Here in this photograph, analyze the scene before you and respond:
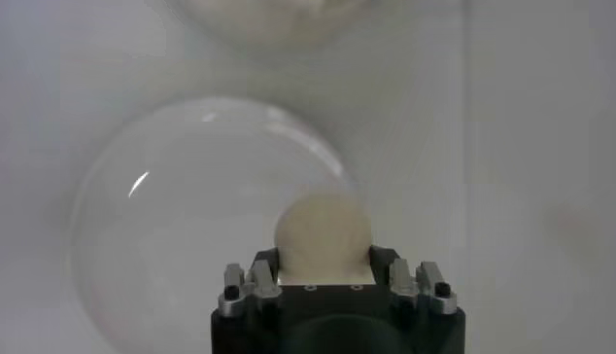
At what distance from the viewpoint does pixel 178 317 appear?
1.154ft

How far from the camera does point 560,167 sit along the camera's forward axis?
0.502 metres

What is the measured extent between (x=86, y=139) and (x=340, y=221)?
0.926 ft

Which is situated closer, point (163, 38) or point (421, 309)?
point (421, 309)

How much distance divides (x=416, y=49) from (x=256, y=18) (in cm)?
22.4

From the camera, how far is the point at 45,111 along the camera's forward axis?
323 mm

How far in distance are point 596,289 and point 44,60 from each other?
2.687 feet

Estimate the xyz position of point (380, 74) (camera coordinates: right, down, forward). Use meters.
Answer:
(0.098, -0.138, 0.433)

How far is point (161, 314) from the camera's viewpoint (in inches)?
13.63

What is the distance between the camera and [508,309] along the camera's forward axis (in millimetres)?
464

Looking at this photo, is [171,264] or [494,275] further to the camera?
[494,275]

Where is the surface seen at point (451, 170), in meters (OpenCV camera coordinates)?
(0.210, -0.009, 0.466)

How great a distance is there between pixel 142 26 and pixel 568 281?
695 mm

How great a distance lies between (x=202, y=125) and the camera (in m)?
0.352

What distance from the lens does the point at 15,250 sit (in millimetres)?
313

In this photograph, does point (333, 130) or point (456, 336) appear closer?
point (456, 336)

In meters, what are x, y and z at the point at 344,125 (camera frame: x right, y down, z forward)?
(0.047, -0.066, 0.417)

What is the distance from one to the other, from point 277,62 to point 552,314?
55.0 cm

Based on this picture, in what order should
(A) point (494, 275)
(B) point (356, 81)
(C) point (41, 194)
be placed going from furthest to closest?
(A) point (494, 275) > (B) point (356, 81) > (C) point (41, 194)

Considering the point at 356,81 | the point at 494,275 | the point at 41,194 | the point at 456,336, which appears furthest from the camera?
the point at 494,275

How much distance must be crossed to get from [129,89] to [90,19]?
0.260 ft

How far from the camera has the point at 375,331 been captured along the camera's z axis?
130 mm

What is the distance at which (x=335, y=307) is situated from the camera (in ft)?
0.488
